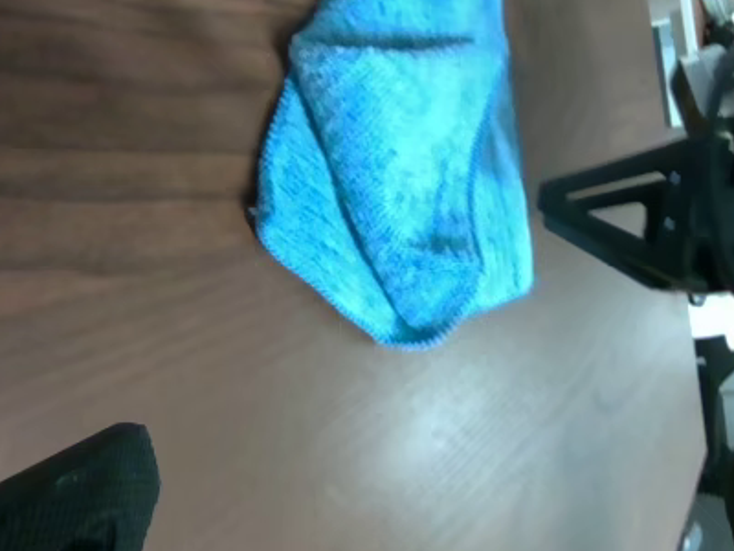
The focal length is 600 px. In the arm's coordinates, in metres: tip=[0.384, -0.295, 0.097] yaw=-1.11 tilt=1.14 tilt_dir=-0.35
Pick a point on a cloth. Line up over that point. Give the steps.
Cloth: pixel (391, 213)
Where the gripper would land: (78, 424)
Offset right in the image ≈ 0.092 m
Offset up in the image ≈ 0.074 m
Image right, in the arm's axes = (cos(yaw), sin(yaw)) = (cos(-1.11), sin(-1.11)) = (0.445, -0.896)
Image up, in the arm's axes = (-sin(yaw), cos(yaw)) = (0.896, 0.445)
Move = offset right × image right + offset up × image up = 0.092 × (0.445, -0.896) + 0.074 × (0.896, 0.445) = (0.107, -0.050) m
New position = tip + move = (0.384, -0.295) + (0.107, -0.050) = (0.491, -0.345) m
Distance to move = √(0.107² + (-0.050)²) = 0.118 m
Lined up before the move (within 0.02 m)? 0.118 ≥ 0.02, so no
